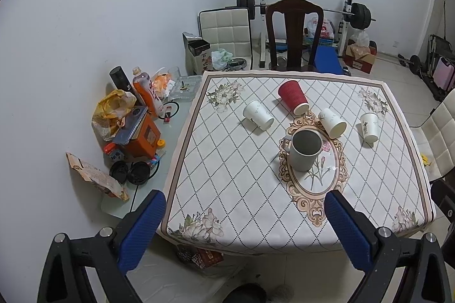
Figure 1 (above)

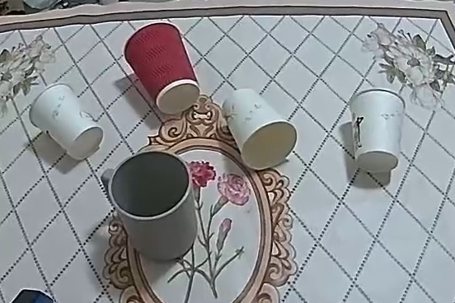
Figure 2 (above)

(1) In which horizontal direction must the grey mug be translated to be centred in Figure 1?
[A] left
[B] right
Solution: [A]
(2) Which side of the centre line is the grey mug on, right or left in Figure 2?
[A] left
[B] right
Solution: [A]
